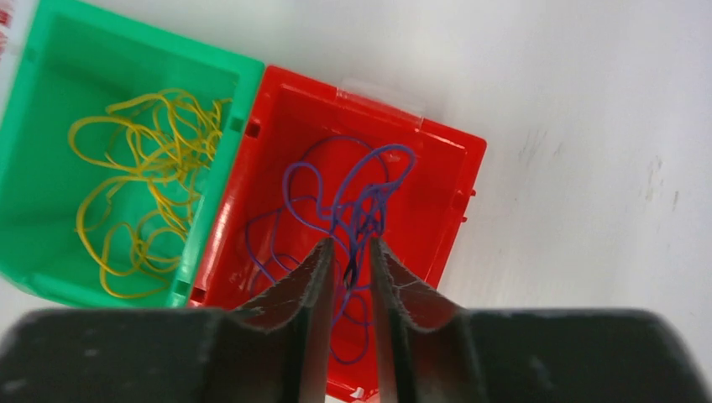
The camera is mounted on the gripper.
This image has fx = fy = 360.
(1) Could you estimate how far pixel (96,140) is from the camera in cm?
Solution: 23.4 cm
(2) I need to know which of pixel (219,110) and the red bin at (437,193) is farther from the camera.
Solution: pixel (219,110)
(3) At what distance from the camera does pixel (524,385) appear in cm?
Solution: 3.0 cm
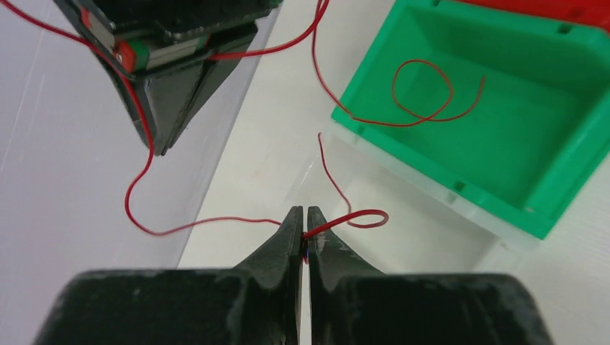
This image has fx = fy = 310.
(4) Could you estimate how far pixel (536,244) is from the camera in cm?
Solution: 21.4 cm
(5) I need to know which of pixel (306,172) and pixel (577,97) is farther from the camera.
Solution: pixel (306,172)
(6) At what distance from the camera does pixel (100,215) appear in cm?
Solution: 42.3 cm
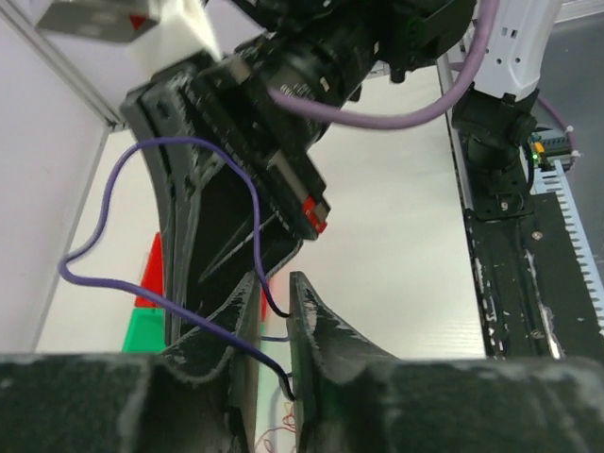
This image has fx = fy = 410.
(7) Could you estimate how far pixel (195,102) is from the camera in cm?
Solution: 16.0 cm
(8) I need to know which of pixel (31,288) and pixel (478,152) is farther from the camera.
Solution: pixel (31,288)
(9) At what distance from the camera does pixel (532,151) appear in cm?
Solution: 58.6 cm
